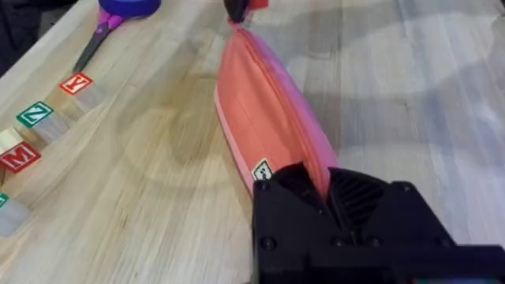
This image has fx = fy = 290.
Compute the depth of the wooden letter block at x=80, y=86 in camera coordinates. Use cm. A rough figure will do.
34 centimeters

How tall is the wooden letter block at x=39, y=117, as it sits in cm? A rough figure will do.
3 centimeters

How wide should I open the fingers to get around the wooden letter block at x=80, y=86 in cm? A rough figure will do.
3 centimeters

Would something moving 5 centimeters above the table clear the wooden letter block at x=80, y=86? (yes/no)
yes

